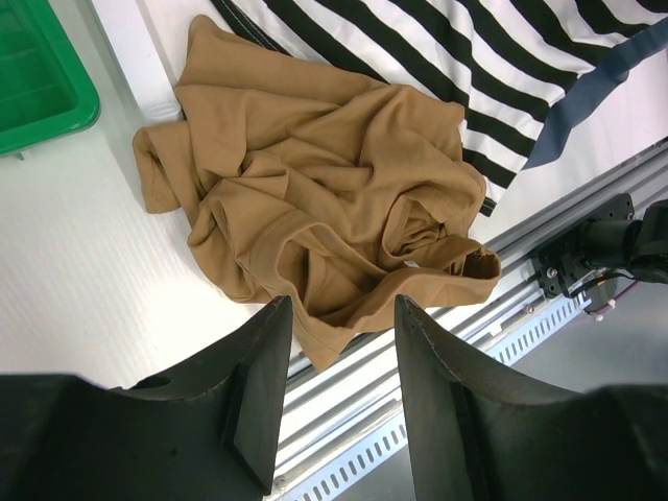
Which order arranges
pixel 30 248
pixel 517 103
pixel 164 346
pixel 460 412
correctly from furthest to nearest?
pixel 517 103 → pixel 164 346 → pixel 30 248 → pixel 460 412

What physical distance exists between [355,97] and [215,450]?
32.9 cm

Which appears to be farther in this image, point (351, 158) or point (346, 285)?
point (346, 285)

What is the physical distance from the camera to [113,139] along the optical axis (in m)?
0.312

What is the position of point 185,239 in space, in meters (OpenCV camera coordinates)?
(-0.129, -0.010, 0.340)

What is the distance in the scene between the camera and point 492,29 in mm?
383

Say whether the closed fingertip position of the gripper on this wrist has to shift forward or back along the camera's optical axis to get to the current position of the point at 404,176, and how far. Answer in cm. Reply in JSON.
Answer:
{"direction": "forward", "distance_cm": 19.5}

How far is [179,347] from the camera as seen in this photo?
1.129 feet

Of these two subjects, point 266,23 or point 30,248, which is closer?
point 30,248

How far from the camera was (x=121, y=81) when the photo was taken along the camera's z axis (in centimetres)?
31.1

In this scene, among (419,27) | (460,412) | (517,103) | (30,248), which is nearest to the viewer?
(460,412)

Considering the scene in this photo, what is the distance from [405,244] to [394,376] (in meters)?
0.141

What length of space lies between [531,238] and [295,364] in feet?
1.086

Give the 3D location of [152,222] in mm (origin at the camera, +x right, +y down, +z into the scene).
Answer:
(-151, -23, 329)

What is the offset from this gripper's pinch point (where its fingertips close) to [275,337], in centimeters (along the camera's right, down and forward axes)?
(-1.9, 0.5, -3.6)

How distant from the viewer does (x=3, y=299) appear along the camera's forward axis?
0.955 feet

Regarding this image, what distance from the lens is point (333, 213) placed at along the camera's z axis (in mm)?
366

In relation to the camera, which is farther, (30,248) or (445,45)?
(445,45)

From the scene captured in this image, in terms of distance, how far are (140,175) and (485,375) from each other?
29.8 cm

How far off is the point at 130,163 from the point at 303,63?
6.45 inches

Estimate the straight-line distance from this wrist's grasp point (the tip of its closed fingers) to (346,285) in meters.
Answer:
0.242

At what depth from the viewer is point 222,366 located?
8.3 centimetres

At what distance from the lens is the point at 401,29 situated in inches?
14.19

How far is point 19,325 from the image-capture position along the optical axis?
29.6cm

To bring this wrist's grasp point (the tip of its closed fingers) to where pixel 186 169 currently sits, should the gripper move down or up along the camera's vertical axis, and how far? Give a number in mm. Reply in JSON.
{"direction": "up", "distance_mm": 81}

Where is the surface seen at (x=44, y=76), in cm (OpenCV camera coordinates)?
(-21.1, -12.5, 28.9)

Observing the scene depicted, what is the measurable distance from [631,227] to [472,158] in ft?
0.743
